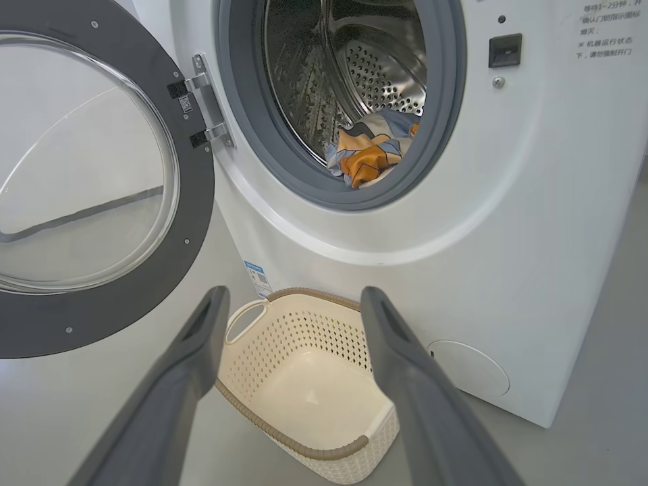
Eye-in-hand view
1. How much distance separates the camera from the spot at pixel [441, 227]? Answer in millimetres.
356 mm.
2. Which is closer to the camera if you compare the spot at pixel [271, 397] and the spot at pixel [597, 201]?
The spot at pixel [597, 201].
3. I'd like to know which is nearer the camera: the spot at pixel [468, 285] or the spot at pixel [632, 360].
The spot at pixel [468, 285].
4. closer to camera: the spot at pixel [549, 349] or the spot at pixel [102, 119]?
The spot at pixel [549, 349].
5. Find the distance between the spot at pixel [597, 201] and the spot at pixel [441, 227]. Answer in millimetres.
130 mm.
